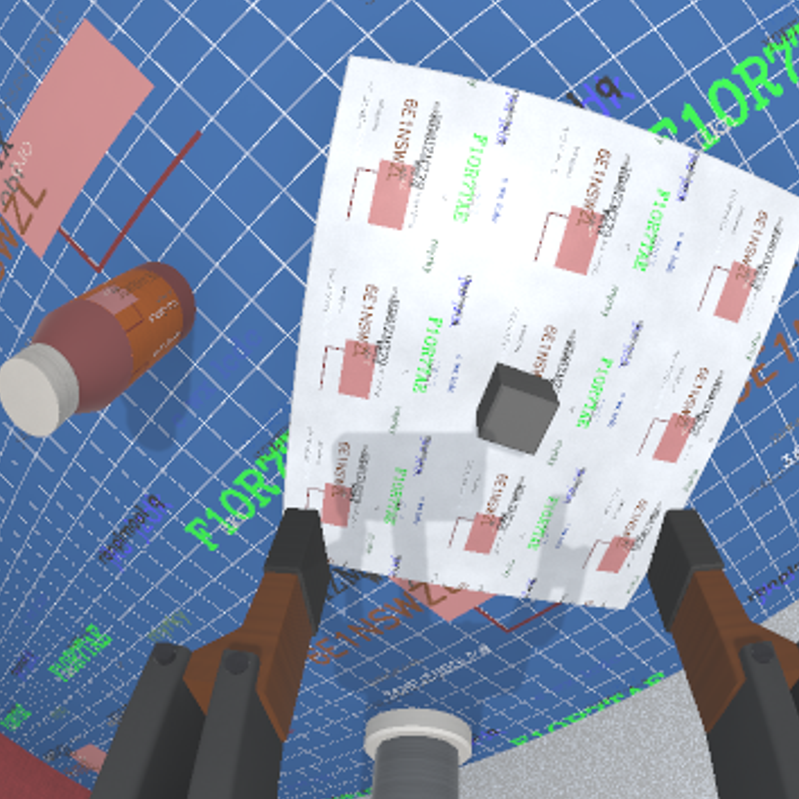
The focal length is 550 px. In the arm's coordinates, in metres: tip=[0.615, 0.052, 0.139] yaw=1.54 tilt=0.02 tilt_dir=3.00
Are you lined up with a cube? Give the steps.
Cube: pixel (515, 409)
Where the gripper would land: (477, 365)
Gap right in the image ≈ 0.013 m
Gap up in the image ≈ -0.008 m
Image right, in the arm's axes = (cos(yaw), sin(yaw)) = (cos(1.54), sin(1.54)) = (0.031, 1.000)
Image up, in the arm's axes = (-sin(yaw), cos(yaw)) = (-1.000, 0.031)
Move = gap right · image right + gap up · image up = 0.013 · (0.031, 1.000) + (-0.008) · (-1.000, 0.031) = (0.008, 0.013) m
New position = tip + move = (0.615, 0.052) + (0.008, 0.013) = (0.623, 0.065) m
Distance to move = √(0.008² + 0.013²) = 0.015 m
Lined up (within 0.02 m)? 0.015 < 0.02, so yes
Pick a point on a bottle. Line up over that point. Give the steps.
Bottle: pixel (95, 346)
Where the gripper would land: (477, 365)
Gap right in the image ≈ -0.138 m
Gap up in the image ≈ 0.033 m
Image right, in the arm's axes = (cos(yaw), sin(yaw)) = (cos(1.54), sin(1.54)) = (0.031, 1.000)
Image up, in the arm's axes = (-sin(yaw), cos(yaw)) = (-1.000, 0.031)
Move = gap right · image right + gap up · image up = -0.138 · (0.031, 1.000) + 0.033 · (-1.000, 0.031) = (-0.037, -0.137) m
New position = tip + move = (0.615, 0.052) + (-0.037, -0.137) = (0.578, -0.085) m
Distance to move = √((-0.037)² + (-0.137)²) = 0.142 m
Lined up before moving (within 0.02 m)? 0.142 ≥ 0.02, so no
